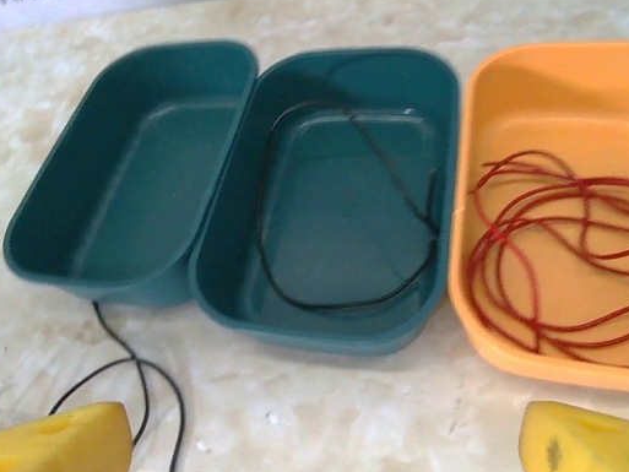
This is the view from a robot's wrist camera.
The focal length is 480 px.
For the surface at (554, 389) versus the orange bin located at (568, 104), closer to the camera is the surface at (554, 389).
Measured from the camera, the surface at (26, 218) is 37.7 cm away.
Of the surface at (231, 162) and the surface at (334, 106), the camera is farther from the surface at (334, 106).
As for the surface at (525, 25) and the surface at (259, 375), the farther away is the surface at (525, 25).
Looking through the camera, the surface at (483, 25) is about 47.1 cm away.
